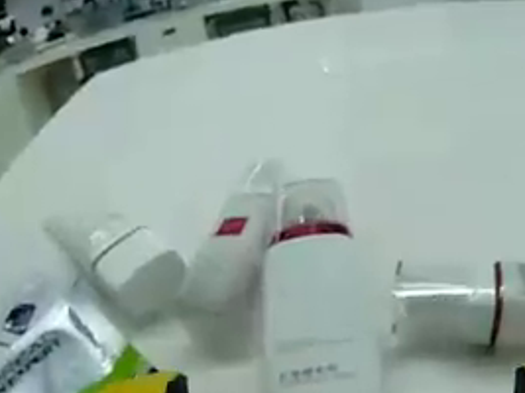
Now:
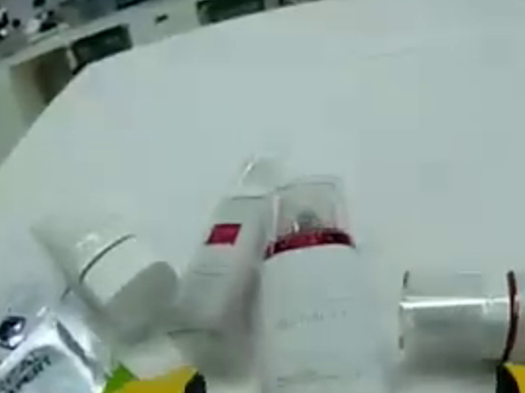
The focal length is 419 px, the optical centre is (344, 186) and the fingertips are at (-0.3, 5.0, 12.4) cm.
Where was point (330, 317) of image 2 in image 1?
[327, 302]
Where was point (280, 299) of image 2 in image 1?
[281, 285]
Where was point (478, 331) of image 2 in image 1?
[467, 317]
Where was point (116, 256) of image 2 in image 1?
[128, 246]
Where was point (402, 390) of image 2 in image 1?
[394, 371]
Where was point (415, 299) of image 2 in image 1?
[408, 287]
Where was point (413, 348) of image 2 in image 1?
[406, 334]
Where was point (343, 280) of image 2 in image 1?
[340, 267]
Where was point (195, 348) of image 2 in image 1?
[203, 330]
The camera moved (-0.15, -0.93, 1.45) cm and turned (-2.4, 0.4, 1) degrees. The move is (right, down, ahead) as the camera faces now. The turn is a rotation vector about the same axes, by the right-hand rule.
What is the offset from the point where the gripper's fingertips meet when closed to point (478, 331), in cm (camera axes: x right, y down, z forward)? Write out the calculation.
Same point in image 1: (467, 317)
Lens distortion: too large to triangulate
Depth: about 13.2 cm
Right of the camera: about 4.6 cm
Down from the camera: about 5.0 cm
Offset = (right, down, depth) - fingertips = (4.6, 5.0, 13.2) - (-0.3, 5.0, 12.4) = (4.9, 0.0, 0.8) cm
If I closed now, would that point be between the fingertips? maybe
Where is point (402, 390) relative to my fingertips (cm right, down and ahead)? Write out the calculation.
Same point in image 1: (394, 371)
Lens distortion: too large to triangulate
Depth: about 14.1 cm
Right of the camera: about 2.1 cm
Down from the camera: about 7.6 cm
Offset = (right, down, depth) - fingertips = (2.1, 7.6, 14.1) - (-0.3, 5.0, 12.4) = (2.4, 2.6, 1.7) cm
If I closed now, would that point be between the fingertips? no
